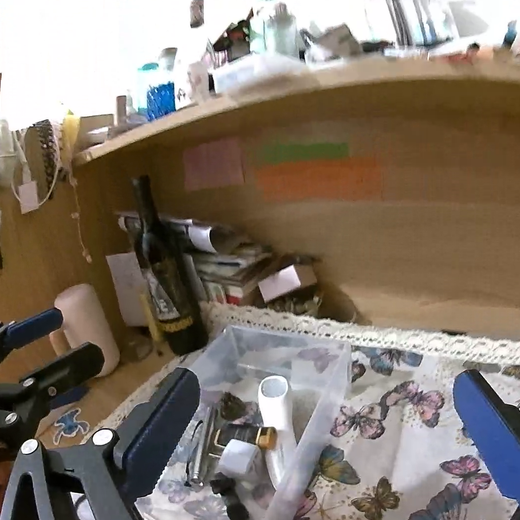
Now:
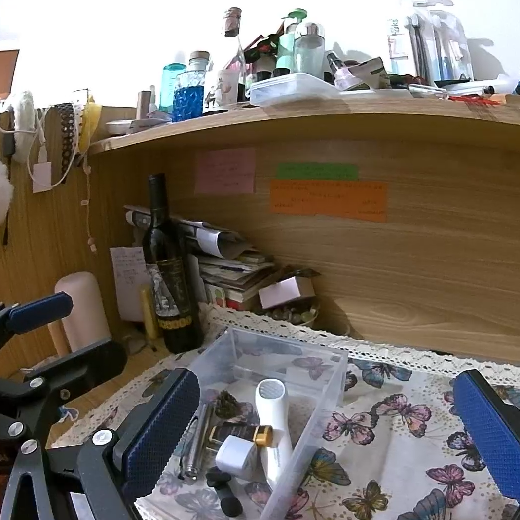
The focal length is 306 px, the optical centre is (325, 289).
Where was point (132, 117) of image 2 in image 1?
[111, 123]
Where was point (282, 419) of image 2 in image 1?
[286, 418]
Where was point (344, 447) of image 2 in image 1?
[352, 443]
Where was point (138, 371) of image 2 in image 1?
[145, 377]
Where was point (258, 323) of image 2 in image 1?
[260, 317]
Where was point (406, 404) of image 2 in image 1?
[418, 391]
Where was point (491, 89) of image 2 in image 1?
[476, 45]
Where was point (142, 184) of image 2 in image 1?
[131, 188]
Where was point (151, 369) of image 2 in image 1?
[157, 374]
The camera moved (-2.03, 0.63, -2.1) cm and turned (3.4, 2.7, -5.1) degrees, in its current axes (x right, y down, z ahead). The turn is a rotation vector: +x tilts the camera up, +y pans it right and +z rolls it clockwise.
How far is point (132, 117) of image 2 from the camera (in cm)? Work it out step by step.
Same point in image 1: (111, 123)
Lens distortion: too large to triangulate
Depth ≈ 43.1 cm
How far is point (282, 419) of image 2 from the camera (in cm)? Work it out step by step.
Same point in image 1: (286, 418)
Lens distortion: too large to triangulate
Depth ≈ 30.3 cm
